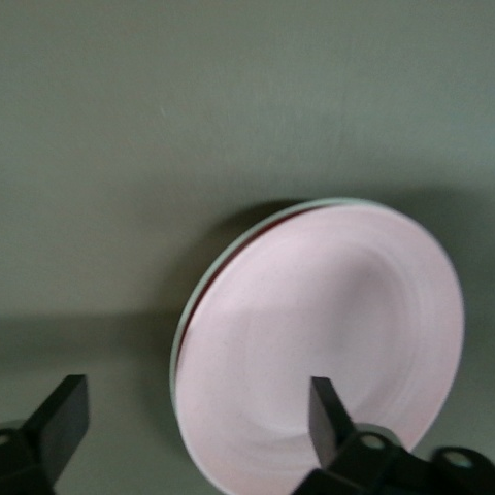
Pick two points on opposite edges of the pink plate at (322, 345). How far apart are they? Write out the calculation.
True span ≈ 18.5 cm
Edges: (171, 392), (460, 289)
Span in the image = √((460 − 171)² + (392 − 289)²) = 307 px
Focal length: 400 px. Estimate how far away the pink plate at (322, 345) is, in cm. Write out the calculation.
Depth = focal length × true span / span in the image = 400 × 18.5 / 307 = 24.1 cm
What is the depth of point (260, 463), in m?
0.250
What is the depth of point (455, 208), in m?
0.285
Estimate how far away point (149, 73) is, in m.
0.207
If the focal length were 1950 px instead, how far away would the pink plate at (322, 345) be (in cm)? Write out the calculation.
Depth = focal length × true span / span in the image = 1950 × 18.5 / 307 = 117.5 cm
